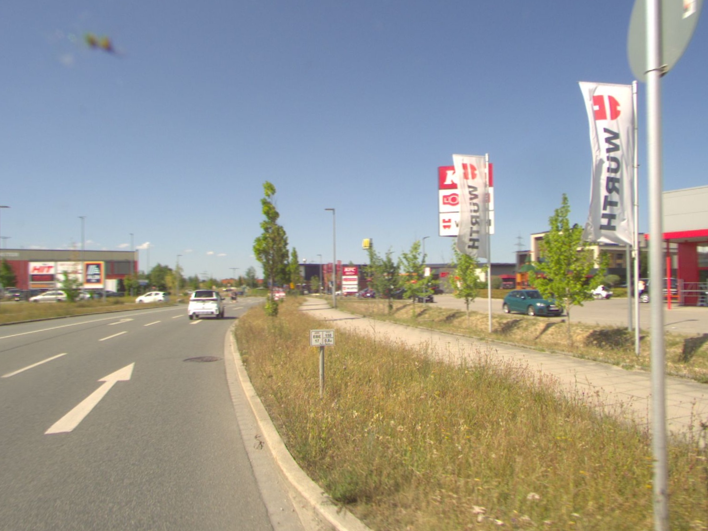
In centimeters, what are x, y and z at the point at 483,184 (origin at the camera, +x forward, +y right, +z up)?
(1847, 512, 306)

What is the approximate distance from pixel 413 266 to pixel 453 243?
7.87 meters

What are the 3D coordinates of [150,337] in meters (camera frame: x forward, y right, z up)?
(13.84, -6.10, -2.08)

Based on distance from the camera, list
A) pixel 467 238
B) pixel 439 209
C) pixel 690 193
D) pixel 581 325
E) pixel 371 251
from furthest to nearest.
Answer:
pixel 439 209, pixel 371 251, pixel 690 193, pixel 581 325, pixel 467 238

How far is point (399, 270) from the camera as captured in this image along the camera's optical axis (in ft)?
117

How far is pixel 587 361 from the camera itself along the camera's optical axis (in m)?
8.08

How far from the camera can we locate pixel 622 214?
38.5ft

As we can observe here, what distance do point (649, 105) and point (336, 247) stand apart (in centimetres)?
3266

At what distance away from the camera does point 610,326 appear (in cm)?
1871

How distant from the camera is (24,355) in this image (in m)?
10.00

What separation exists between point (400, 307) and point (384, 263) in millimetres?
10717

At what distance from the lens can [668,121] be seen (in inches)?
89.7

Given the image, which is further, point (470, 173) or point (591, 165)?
point (470, 173)

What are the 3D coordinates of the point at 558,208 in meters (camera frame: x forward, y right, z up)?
(15.43, 6.75, 1.80)

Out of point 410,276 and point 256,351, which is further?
point 410,276

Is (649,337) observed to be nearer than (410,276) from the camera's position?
Yes

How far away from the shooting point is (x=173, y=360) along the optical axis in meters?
9.47

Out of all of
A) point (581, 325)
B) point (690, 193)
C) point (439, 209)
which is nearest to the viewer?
point (581, 325)

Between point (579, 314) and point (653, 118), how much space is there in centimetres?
2569

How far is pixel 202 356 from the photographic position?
33.3 ft

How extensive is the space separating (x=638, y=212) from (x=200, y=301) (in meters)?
19.0

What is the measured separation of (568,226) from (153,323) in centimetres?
1614

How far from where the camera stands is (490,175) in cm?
1865
